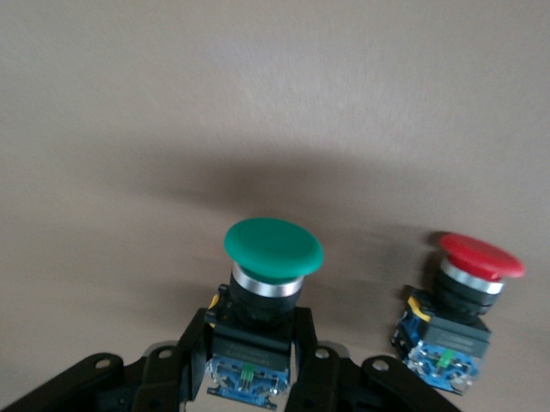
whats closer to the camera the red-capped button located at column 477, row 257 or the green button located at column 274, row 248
It's the green button.
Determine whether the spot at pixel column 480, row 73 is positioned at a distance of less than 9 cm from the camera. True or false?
False.
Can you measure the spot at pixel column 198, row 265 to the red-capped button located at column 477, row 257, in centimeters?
Close to 15.0 cm.
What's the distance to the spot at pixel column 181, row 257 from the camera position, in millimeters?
199 mm, roughly.
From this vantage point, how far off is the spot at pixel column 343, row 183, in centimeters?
18.3 cm, roughly.
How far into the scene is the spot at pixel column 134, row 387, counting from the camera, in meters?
That's 0.106 m.
